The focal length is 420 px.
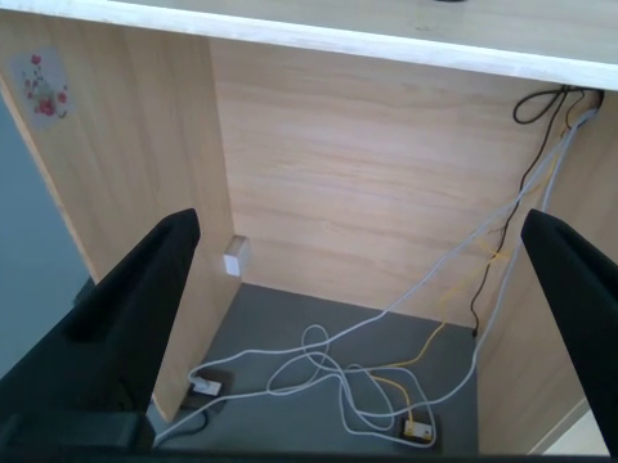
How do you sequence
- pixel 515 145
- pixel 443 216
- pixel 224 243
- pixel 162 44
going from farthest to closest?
pixel 224 243, pixel 443 216, pixel 515 145, pixel 162 44

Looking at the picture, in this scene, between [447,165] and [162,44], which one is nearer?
[162,44]

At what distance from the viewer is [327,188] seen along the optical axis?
3.466 ft

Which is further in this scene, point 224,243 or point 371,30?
point 224,243

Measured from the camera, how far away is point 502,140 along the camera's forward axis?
87.0cm

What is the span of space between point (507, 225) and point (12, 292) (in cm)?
153.4

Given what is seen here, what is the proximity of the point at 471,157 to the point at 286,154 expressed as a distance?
1.368ft

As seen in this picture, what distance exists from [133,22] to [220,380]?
1.020 meters

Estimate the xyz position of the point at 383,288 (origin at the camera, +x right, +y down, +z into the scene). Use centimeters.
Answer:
(22.8, 17.0, 126.6)

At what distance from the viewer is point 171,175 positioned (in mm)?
847

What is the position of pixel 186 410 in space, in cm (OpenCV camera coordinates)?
(-31.6, 47.2, 115.0)

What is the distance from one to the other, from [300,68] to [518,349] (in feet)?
2.469

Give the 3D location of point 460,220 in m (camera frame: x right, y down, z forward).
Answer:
(0.373, -0.027, 1.024)

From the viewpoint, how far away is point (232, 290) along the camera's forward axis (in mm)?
1345

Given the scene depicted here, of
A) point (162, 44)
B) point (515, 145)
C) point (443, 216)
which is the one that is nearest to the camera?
point (162, 44)

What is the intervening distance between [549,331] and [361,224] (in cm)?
50.1

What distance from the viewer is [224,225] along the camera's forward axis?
1170 millimetres

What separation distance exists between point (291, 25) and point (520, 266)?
85.9cm

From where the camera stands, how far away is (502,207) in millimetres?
968

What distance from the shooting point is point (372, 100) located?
2.895 ft

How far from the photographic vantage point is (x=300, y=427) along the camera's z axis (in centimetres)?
110.2

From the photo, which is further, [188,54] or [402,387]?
[402,387]

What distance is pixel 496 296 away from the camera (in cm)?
111.6
